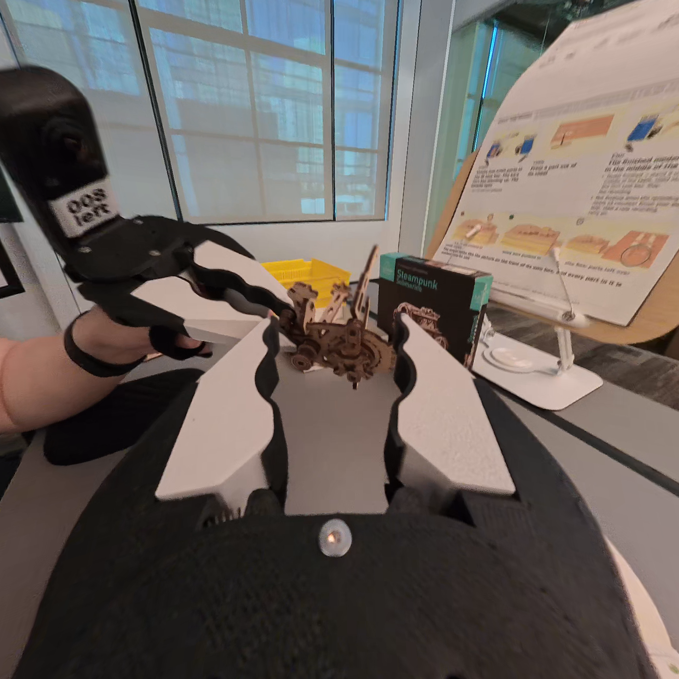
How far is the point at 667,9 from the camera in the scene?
32.6 cm

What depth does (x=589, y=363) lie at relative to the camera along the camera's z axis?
6.157 feet

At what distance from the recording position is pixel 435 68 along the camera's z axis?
2734mm

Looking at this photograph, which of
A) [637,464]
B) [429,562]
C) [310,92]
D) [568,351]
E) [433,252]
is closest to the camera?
[429,562]

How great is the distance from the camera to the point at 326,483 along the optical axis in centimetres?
29.0

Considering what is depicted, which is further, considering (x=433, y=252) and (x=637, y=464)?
(x=433, y=252)

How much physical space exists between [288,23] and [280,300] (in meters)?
3.41

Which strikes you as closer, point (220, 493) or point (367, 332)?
point (220, 493)

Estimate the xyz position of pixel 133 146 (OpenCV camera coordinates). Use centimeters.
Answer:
(-158.0, -148.5, 218.9)

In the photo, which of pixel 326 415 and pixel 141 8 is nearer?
pixel 326 415

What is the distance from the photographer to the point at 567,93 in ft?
1.22

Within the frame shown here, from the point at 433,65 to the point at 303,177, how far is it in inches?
63.81

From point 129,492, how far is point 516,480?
0.08m

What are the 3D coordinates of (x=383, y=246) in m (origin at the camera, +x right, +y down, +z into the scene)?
(0.549, -1.166, 3.578)

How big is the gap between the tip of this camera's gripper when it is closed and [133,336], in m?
0.18

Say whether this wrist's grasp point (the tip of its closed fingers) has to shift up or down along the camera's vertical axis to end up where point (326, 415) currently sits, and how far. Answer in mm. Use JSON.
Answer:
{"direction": "down", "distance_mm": 114}

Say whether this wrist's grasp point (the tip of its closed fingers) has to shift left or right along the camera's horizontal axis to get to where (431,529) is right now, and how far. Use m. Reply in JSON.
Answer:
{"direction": "right", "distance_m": 0.018}

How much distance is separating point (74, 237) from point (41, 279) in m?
2.71

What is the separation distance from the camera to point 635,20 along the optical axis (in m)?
0.35

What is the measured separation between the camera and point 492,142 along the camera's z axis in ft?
1.46

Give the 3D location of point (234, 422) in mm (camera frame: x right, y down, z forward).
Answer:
(-28, 22, 77)

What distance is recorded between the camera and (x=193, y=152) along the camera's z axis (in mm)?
2383

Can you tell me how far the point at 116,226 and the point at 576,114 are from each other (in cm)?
52.0

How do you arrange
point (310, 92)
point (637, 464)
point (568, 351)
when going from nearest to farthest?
point (637, 464)
point (568, 351)
point (310, 92)

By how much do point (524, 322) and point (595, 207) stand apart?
249.4cm

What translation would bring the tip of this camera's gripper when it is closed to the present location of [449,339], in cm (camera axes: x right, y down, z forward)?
(16.0, 1.3, 25.9)

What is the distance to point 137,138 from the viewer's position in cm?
218.4
